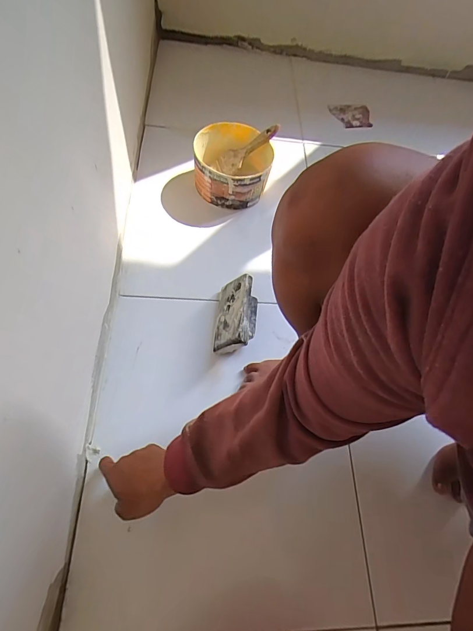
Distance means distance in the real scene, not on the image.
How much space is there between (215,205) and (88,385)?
1.510 feet

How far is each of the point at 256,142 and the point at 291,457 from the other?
644 millimetres

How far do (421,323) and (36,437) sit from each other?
0.496m

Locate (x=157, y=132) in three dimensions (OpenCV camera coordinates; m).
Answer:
(-0.195, -0.452, 0.846)

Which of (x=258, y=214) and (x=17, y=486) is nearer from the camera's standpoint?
(x=17, y=486)

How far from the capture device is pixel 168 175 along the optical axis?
0.773 meters

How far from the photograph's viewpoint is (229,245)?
2.345 feet

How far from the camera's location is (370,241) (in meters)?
0.183

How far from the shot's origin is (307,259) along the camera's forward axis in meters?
0.265

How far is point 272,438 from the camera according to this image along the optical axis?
12.70 inches

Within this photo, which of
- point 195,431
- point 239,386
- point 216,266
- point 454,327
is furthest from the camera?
point 216,266

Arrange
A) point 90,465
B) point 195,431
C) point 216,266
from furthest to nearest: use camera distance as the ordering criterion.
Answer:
point 216,266, point 90,465, point 195,431

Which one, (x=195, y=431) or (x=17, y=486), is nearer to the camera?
(x=195, y=431)

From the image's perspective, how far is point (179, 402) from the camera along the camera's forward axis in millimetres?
576

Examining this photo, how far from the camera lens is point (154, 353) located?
23.55 inches

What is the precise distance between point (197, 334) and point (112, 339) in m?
0.148

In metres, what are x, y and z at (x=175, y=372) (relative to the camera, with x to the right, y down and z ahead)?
(-0.105, 0.099, 0.591)

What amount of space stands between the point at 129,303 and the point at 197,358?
164 mm

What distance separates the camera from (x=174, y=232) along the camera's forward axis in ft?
2.444

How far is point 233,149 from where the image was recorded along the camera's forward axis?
2.540 ft

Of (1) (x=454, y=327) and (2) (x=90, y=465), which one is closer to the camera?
(1) (x=454, y=327)

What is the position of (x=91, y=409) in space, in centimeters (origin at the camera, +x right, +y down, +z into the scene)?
(-22.4, 14.5, 52.7)

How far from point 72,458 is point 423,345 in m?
0.486
